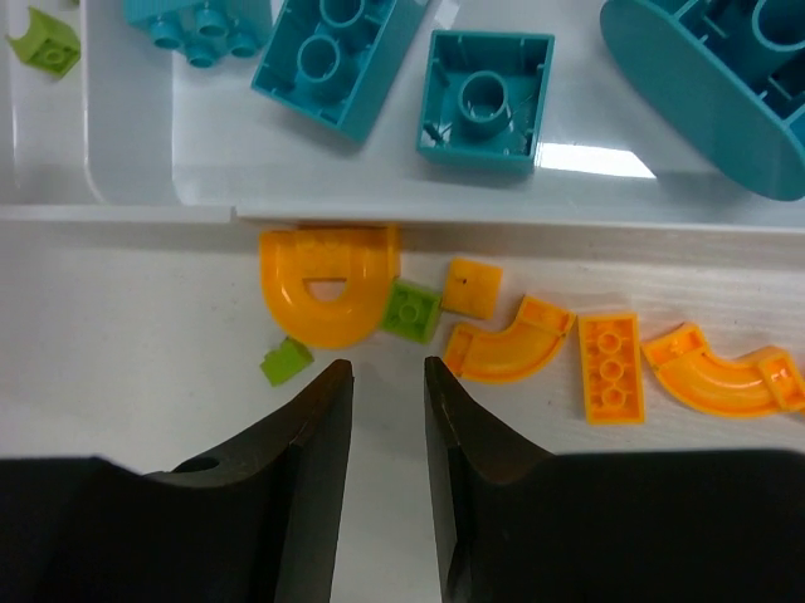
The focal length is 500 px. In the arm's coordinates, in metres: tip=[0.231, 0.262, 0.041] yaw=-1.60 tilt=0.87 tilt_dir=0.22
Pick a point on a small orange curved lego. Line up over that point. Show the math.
Small orange curved lego: pixel (505, 357)
Spot straight below the gripper: (407, 359)
Error right in the image ≈ 0.033 m
Error up in the image ≈ 0.002 m
Image right, in the arm's axes = (cos(yaw), sin(yaw)) = (cos(-1.60), sin(-1.60)) = (-0.029, -1.000)
Image up, in the arm's axes = (-sin(yaw), cos(yaw)) = (1.000, -0.029)
Move = error right × image right + error up × image up = 0.033 × (-0.029, -1.000) + 0.002 × (1.000, -0.029) = (0.001, -0.033) m
Goal = tip + move = (0.231, 0.262) + (0.001, -0.033) = (0.232, 0.229) m
Distance to move = √(0.001² + (-0.033)²) = 0.033 m
Lined up to begin with (within 0.02 m)? 0.033 ≥ 0.02, so no
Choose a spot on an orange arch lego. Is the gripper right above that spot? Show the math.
Orange arch lego: pixel (356, 256)
Spot straight below the gripper: (407, 359)
Error right in the image ≈ -0.014 m
Error up in the image ≈ 0.035 m
Image right, in the arm's axes = (cos(yaw), sin(yaw)) = (cos(-1.60), sin(-1.60)) = (-0.029, -1.000)
Image up, in the arm's axes = (-sin(yaw), cos(yaw)) = (1.000, -0.029)
Move = error right × image right + error up × image up = -0.014 × (-0.029, -1.000) + 0.035 × (1.000, -0.029) = (0.035, 0.013) m
Goal = tip + move = (0.231, 0.262) + (0.035, 0.013) = (0.266, 0.275) m
Distance to move = √(0.035² + 0.013²) = 0.037 m
Lined up (within 0.02 m)? 0.037 ≥ 0.02, so no
